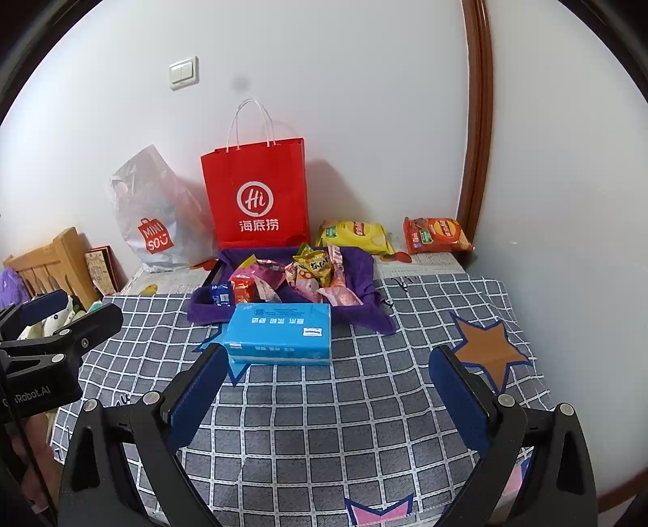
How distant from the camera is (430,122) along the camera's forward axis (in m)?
0.54

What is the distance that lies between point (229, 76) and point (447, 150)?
62.4 cm

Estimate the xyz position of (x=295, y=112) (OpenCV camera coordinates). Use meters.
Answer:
(-0.085, -0.406, 0.523)

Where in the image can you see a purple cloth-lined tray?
(360, 267)

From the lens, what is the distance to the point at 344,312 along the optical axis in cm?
41.0

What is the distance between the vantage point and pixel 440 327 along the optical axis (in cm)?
40.8

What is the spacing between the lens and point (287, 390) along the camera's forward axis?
321 mm

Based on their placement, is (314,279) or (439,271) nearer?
(314,279)

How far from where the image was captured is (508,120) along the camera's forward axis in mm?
407

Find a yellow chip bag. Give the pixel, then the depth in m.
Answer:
[357, 235], 0.607 m

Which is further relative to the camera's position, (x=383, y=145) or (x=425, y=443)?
(x=383, y=145)

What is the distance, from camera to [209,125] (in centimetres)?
51.2

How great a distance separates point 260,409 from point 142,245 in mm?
515

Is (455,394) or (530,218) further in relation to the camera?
(530,218)

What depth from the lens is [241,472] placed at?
217mm

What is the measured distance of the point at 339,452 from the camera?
24.8 centimetres

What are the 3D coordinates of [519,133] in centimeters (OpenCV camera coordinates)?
(45.0, -33.7, 38.6)

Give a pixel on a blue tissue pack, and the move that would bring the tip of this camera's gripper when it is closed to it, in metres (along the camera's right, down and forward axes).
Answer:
[280, 332], offset (-0.070, 0.042, 0.211)

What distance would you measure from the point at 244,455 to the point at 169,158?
724 millimetres

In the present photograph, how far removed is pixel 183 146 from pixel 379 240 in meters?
0.59

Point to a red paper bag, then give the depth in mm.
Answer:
[254,194], 512 mm

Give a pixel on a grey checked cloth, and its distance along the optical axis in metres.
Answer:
(344, 425), 0.275 metres

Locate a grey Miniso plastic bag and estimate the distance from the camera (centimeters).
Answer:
(154, 211), 45.2 centimeters
